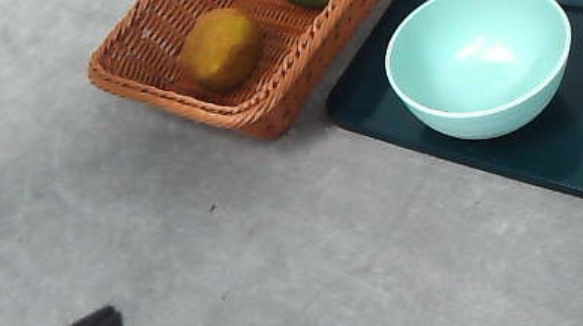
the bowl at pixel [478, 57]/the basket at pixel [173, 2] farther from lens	basket
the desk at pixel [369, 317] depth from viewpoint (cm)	41.4
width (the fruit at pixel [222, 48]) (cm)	5.9
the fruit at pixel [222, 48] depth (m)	0.531
